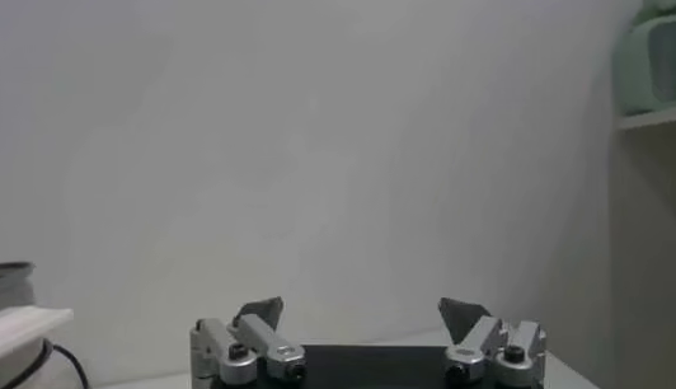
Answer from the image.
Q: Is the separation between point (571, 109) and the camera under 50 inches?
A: yep
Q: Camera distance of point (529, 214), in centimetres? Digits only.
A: 64.4
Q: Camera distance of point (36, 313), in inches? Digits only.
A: 10.7
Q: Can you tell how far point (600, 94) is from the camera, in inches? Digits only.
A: 25.5
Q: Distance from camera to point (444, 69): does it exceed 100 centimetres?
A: nope
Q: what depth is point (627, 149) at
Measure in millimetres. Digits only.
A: 655
